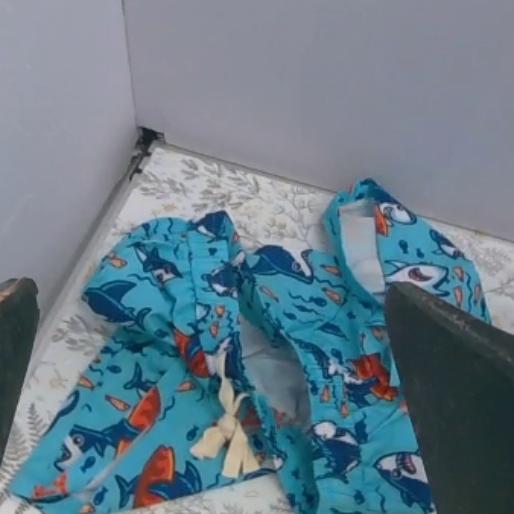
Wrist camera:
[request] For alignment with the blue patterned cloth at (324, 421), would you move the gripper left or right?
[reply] Right
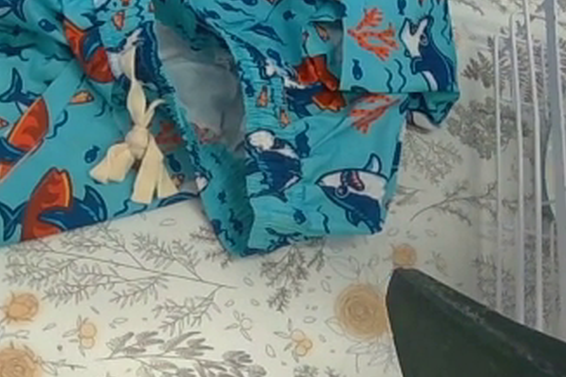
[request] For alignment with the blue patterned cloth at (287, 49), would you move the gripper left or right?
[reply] Right
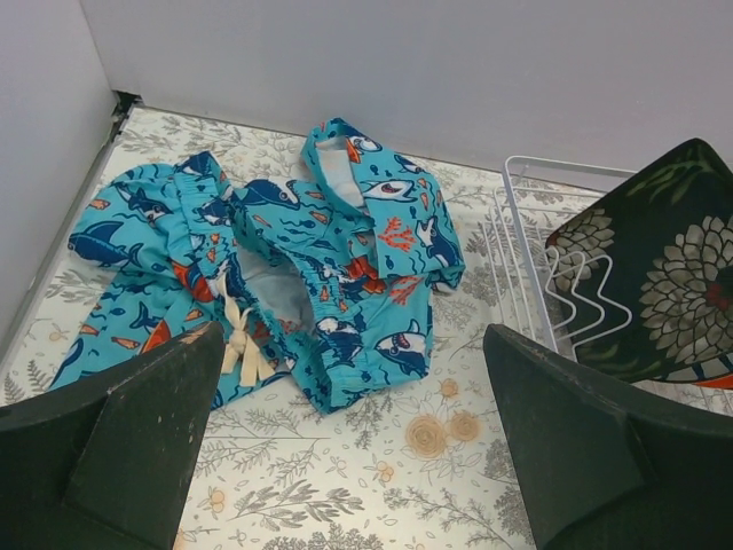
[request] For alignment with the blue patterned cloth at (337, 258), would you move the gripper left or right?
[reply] Left
